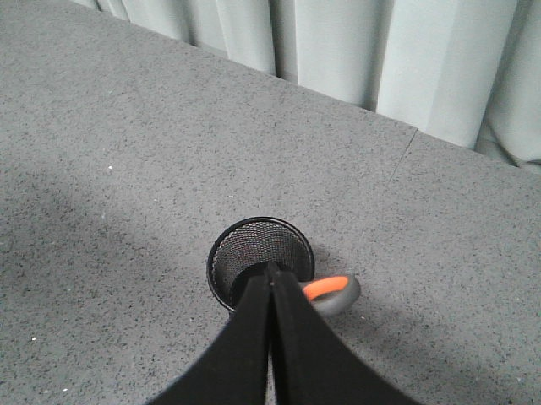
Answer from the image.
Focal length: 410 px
Operator: Is it the spot at 382,308 or the spot at 144,32 that's closer to the camera?
Robot: The spot at 382,308
Operator: The spot at 8,158 vs the spot at 517,261, which is nearer the lens?
Robot: The spot at 517,261
Operator: how far the spot at 144,32 from the spot at 517,261
Robot: About 60.9 cm
Operator: Please compare the spot at 274,41 and the spot at 441,77 and say which is nearer to the camera.
Robot: The spot at 441,77
Operator: How far does the spot at 421,26 lie from the point of view of this shot?
Robot: About 42.5 cm
